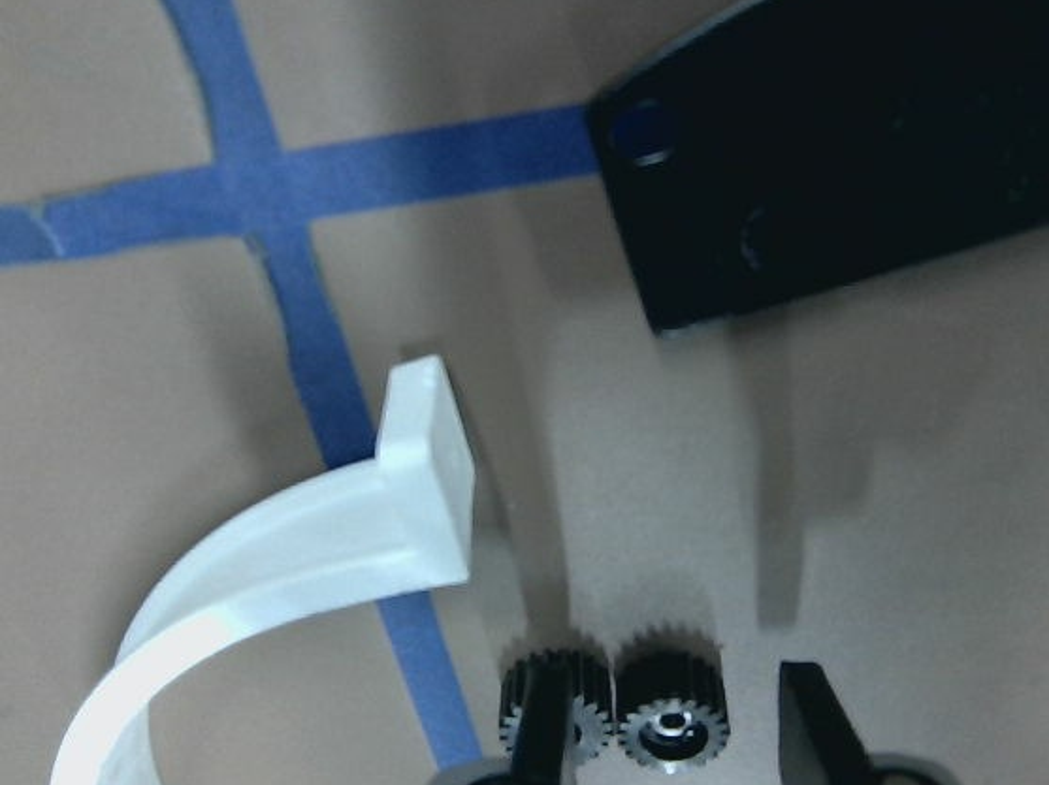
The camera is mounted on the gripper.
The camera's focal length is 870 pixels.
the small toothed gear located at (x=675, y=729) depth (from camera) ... 6.6 inches
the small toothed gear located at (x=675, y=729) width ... 0.8 inches
